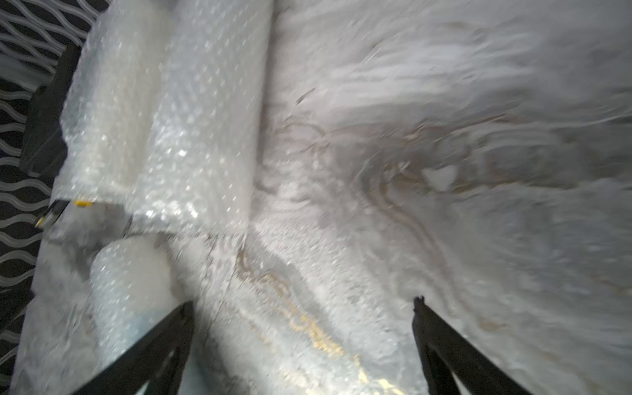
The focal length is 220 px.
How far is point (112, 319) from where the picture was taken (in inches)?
8.80

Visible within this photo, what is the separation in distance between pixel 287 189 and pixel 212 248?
0.371 ft

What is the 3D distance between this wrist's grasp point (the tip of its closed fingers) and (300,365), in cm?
12.0

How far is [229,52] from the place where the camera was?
202 mm

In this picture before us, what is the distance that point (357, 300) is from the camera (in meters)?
0.17

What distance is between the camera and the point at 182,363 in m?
0.09

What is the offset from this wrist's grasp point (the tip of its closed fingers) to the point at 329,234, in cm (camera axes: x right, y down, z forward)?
(1.9, -1.8, 9.7)

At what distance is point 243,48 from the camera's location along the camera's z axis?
0.21m

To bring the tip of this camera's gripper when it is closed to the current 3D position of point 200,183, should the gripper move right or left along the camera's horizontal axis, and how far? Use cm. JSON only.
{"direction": "left", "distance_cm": 8.6}

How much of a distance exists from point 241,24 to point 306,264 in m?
0.22

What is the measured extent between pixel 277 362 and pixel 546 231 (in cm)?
21.4

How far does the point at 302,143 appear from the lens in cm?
22.1

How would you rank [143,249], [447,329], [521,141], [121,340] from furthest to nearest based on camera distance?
[143,249] → [121,340] → [521,141] → [447,329]

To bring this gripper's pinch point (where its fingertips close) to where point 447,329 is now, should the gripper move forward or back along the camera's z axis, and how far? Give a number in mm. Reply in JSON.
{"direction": "back", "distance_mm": 19}

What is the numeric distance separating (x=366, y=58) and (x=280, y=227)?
0.17m

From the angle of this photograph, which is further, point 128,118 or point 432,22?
point 128,118

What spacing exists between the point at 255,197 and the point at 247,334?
124 millimetres

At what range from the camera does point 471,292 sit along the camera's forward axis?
0.466ft

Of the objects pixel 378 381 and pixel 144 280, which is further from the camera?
pixel 144 280

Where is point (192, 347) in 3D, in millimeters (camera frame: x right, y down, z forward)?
(-125, 156, 241)

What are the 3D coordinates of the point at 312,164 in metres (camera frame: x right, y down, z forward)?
(0.005, -0.026, 0.211)

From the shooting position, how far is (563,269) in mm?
126

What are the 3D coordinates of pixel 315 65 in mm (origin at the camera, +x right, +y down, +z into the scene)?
(9, -124, 229)

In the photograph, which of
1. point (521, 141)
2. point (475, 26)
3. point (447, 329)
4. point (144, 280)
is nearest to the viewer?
point (447, 329)

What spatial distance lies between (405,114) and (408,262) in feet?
0.36

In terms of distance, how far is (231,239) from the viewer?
0.789 ft

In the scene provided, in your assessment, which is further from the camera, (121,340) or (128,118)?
(128,118)
